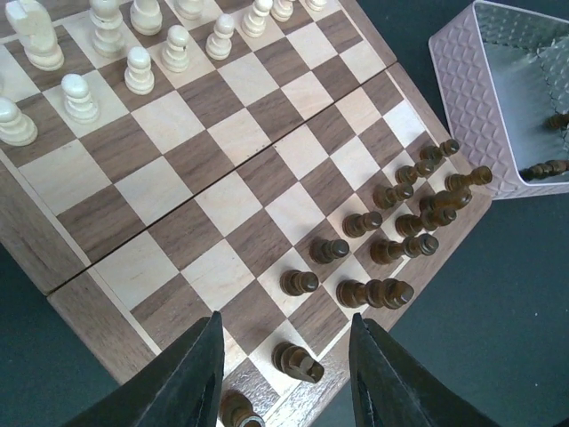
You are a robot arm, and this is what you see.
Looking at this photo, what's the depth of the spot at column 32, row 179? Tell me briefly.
Approximately 0.168 meters.
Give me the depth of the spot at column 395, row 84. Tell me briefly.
0.276 meters or so.
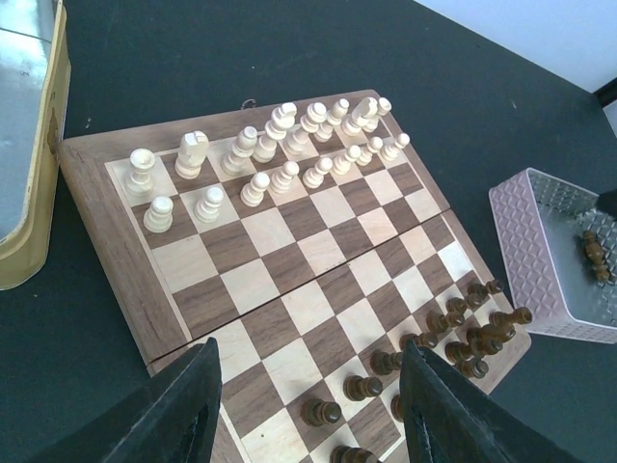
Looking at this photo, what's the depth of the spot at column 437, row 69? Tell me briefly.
Approximately 0.509 meters.
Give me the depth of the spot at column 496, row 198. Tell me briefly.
0.432 meters or so.
